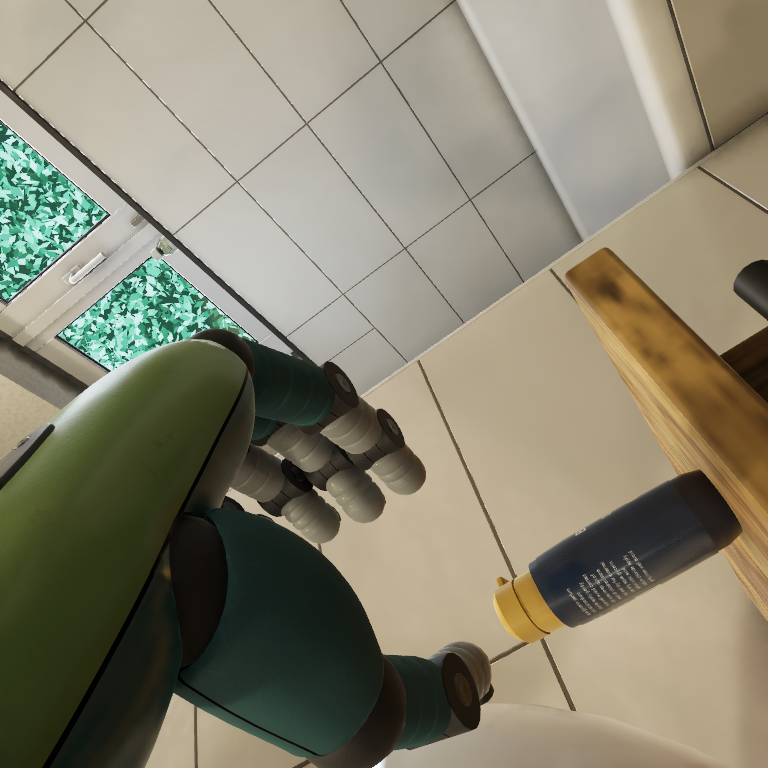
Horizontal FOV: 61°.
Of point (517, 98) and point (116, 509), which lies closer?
point (116, 509)

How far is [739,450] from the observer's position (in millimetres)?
171

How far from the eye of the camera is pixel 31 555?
0.078 m

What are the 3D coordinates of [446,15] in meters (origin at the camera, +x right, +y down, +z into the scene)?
(0.128, -0.754, 1.324)

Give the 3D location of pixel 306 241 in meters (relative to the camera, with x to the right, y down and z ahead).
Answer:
(-0.188, -0.347, 1.574)

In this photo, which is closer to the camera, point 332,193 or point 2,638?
point 2,638

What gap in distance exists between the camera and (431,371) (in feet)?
2.675

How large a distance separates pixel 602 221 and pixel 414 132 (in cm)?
54.7

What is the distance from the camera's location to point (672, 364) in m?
0.196

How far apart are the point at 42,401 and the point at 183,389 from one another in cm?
179.7

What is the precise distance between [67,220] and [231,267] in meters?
1.476

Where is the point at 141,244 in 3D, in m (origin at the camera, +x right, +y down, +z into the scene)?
(-0.594, -0.342, 1.585)

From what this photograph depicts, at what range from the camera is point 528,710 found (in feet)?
0.990

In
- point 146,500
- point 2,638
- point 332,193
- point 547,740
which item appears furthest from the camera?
point 332,193

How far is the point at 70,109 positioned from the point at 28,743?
1.460m

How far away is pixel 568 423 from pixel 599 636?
0.692ft

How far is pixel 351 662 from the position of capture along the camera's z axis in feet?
0.349

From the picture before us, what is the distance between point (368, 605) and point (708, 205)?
56.7 cm

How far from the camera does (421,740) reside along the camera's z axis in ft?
0.437

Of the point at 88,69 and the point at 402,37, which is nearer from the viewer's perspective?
the point at 88,69

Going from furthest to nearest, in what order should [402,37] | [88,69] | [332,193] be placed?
[332,193]
[402,37]
[88,69]

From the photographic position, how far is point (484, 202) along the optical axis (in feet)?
5.313

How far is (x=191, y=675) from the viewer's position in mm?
93
